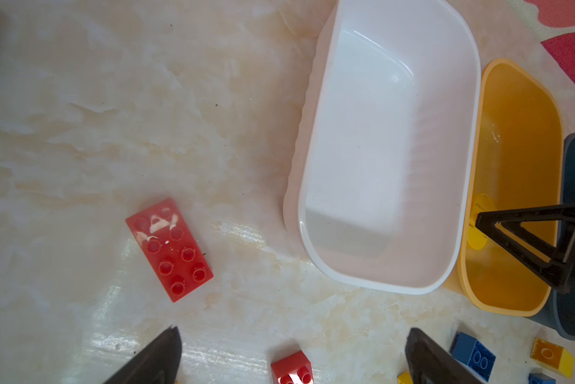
the red lego @ <159, 227> lateral offset from the fingertips - left 93 millimetres
lateral correction for the yellow tub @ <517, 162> - right
the yellow tub z distance from camera - 318 millimetres
forward distance from the jaw tips along the approach axis to the red lego @ <159, 227> - 81 millimetres
